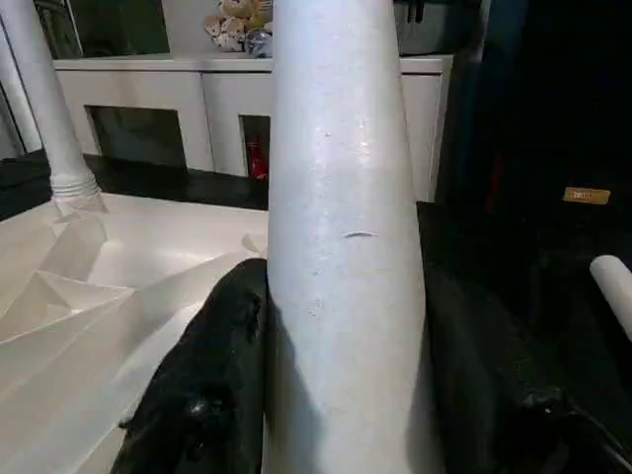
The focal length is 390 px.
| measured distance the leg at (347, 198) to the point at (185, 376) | 5 centimetres |
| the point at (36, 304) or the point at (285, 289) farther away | the point at (36, 304) |
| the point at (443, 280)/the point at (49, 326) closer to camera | the point at (443, 280) |
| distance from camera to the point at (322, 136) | 10 centimetres |
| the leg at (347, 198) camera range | 10 centimetres |
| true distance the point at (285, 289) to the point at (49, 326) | 27 centimetres |
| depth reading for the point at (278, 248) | 10 centimetres |
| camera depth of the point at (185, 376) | 6 centimetres |
